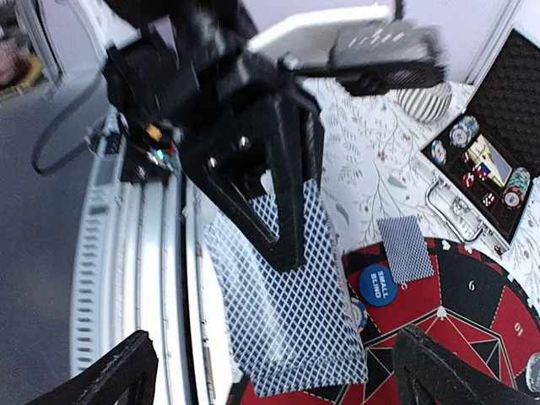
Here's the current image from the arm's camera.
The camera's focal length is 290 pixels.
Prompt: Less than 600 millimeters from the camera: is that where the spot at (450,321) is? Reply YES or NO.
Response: YES

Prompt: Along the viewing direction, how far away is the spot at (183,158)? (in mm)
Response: around 145 millimeters

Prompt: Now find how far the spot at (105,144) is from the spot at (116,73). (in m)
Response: around 0.152 meters

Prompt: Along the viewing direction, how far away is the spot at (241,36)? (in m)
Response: around 0.143 meters

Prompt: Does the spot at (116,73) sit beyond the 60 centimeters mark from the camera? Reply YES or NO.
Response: NO

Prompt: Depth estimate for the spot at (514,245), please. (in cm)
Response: around 34.4 centimeters

